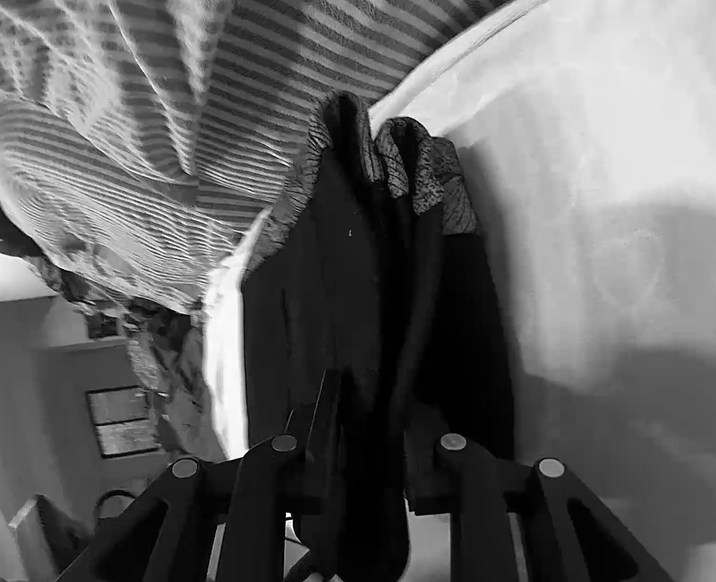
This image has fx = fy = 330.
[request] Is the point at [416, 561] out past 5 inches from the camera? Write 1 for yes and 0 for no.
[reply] 1
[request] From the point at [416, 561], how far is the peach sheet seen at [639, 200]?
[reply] 10.2 inches
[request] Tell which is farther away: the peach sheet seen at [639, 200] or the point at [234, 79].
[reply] the point at [234, 79]
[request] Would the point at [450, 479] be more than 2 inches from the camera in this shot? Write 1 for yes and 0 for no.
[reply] 1
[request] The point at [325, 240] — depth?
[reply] 5.2 inches
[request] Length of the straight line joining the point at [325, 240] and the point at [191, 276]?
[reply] 20.9 inches
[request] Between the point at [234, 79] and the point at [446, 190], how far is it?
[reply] 6.0 inches
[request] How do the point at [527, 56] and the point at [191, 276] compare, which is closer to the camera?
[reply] the point at [527, 56]
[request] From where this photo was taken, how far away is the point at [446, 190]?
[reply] 5.0 inches
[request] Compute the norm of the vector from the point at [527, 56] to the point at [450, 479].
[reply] 7.0 inches
